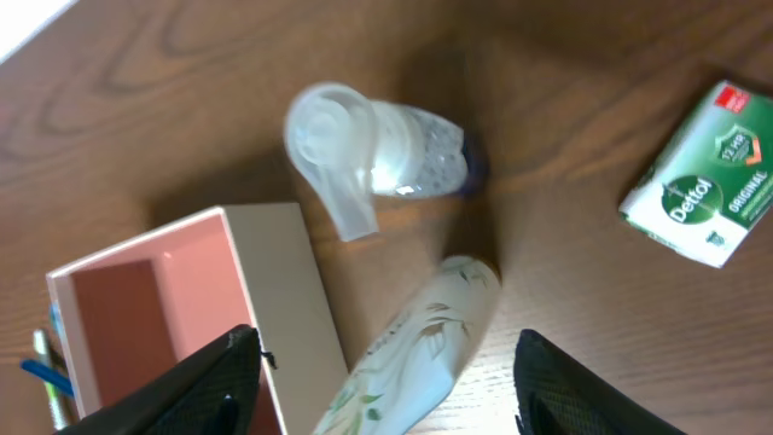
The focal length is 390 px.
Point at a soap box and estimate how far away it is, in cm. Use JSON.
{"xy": [219, 272], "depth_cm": 36.6}
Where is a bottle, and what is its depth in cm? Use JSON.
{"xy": [368, 146], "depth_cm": 13.6}
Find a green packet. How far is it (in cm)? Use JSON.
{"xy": [696, 204], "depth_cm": 21.2}
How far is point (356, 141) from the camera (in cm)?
13.4
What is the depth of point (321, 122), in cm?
13.5
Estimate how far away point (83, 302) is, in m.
0.32
